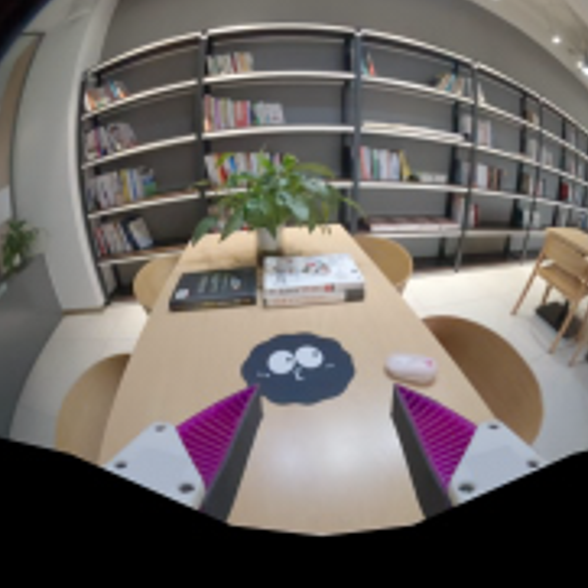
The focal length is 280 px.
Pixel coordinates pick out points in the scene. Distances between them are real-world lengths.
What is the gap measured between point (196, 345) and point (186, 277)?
0.997 feet

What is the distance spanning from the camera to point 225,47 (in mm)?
1545

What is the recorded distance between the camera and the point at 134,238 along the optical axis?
82.38 inches

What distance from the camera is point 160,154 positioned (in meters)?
1.963

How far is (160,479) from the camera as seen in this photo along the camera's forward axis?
69 millimetres

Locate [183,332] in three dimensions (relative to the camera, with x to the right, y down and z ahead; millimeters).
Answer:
(-272, 97, 658)

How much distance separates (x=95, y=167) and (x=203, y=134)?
113.7 cm

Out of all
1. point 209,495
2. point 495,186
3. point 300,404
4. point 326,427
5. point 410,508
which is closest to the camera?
point 209,495

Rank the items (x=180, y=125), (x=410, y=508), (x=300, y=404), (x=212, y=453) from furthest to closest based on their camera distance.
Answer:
(x=180, y=125), (x=300, y=404), (x=410, y=508), (x=212, y=453)

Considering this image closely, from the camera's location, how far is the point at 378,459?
0.363 metres

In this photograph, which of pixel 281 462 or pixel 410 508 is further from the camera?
pixel 281 462

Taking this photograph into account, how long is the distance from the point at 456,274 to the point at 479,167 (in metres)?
1.098

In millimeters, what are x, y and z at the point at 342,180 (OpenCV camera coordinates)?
(370, -889, 2080)

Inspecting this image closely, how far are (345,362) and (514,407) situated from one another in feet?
1.421

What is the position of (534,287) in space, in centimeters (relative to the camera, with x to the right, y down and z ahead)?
(245.0, -2.8, 213.7)

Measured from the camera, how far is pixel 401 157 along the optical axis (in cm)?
202.6

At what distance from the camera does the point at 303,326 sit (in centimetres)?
66.9

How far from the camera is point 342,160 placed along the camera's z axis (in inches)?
84.69

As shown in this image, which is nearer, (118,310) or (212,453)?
(212,453)

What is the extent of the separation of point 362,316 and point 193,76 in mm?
2241

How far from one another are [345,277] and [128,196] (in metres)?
2.015

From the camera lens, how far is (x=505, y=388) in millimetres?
525

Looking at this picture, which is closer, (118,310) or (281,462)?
(281,462)
